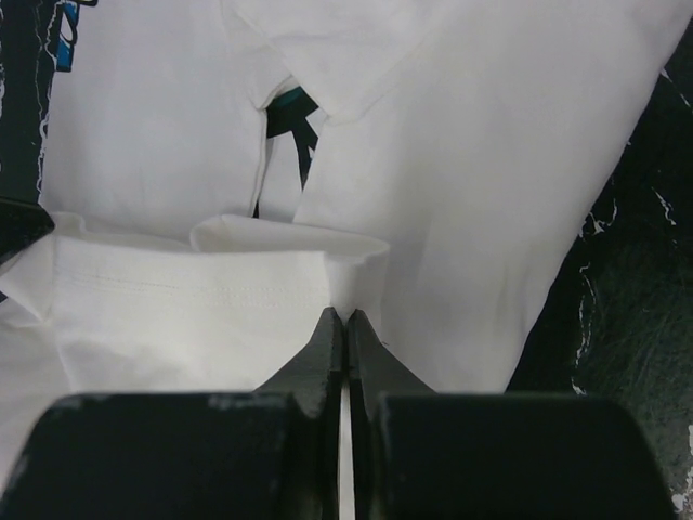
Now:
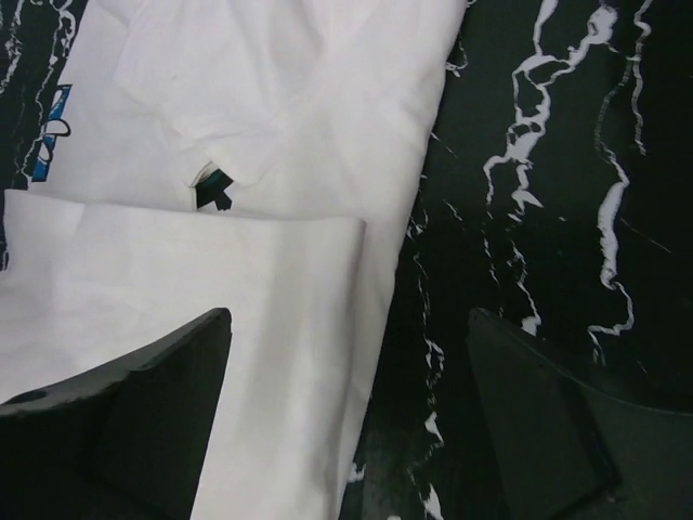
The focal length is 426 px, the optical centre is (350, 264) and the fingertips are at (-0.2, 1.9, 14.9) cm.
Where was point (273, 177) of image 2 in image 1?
[382, 113]
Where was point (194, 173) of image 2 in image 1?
[266, 91]
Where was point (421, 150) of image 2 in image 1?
[644, 101]
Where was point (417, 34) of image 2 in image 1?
out of view
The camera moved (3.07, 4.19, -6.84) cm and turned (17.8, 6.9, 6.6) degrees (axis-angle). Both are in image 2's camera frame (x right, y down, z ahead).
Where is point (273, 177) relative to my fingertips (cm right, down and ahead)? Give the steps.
In image 1: (382, 113)
Lens distortion: small
Without the rotation = (382, 113) rotated by (-17.8, -6.9, -6.6) degrees = (321, 251)
Shift in y = 251 - 177 = 74 px
Pixels from centre = 251 - 264 = -13 px
Depth = (focal length * move down - pixels from centre * move ahead) / shift = (426 * 4.19 - (-13) * (-6.84)) / 74 = (1784.94 - 88.92) / 74 = 1696.02 / 74 = 22.9 cm
Right of the camera = (x - centre x) * depth / focal length = (273 - 350) * 22.9 / 426 = -4.1 cm
Down from the camera = (y - centre y) * depth / focal length = (177 - 264) * 22.9 / 426 = -4.7 cm
Offset = (right, down, depth) - fingertips = (-4.1, -4.7, 22.9) - (-0.2, 1.9, 14.9) = (-3.9, -6.6, 8.0) cm
Is that point where the fingertips would close? no
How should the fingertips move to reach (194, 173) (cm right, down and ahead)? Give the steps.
In image 1: (266, 91)
Lens distortion: small
Without the rotation = (266, 91) rotated by (-17.8, -6.9, -6.6) degrees = (207, 242)
Shift in y = 242 - 173 = 69 px
Pixels from centre = 242 - 264 = -22 px
Depth = (focal length * move down - pixels from centre * move ahead) / shift = (426 * 4.19 - (-22) * (-6.84)) / 69 = (1784.94 - 150.48) / 69 = 1634.46 / 69 = 23.7 cm
Right of the camera = (x - centre x) * depth / focal length = (194 - 350) * 23.7 / 426 = -8.7 cm
Down from the camera = (y - centre y) * depth / focal length = (173 - 264) * 23.7 / 426 = -5.1 cm
Offset = (right, down, depth) - fingertips = (-8.7, -5.1, 23.7) - (-0.2, 1.9, 14.9) = (-8.5, -7.0, 8.8) cm
Is that point where the fingertips would close? no
